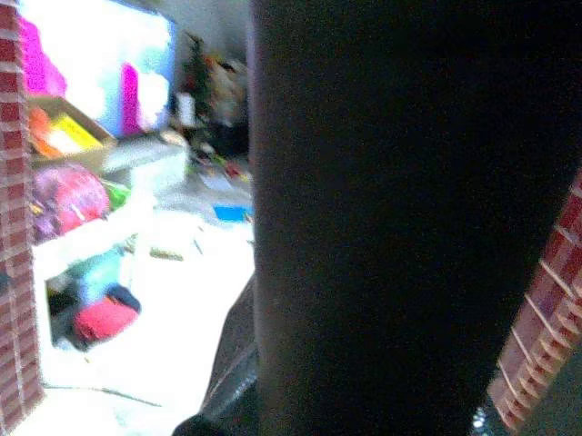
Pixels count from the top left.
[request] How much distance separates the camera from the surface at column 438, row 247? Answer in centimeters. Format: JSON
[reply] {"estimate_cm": 6.5}
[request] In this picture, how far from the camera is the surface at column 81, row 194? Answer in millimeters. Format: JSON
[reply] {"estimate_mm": 989}
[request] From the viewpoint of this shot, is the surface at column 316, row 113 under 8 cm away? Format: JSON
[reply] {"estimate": true}
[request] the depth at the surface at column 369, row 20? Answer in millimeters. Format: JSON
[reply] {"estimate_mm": 60}
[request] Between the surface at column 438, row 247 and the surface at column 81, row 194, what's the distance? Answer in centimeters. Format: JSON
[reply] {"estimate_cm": 109.6}
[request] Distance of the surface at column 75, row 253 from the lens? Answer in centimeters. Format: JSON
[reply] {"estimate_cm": 98.4}
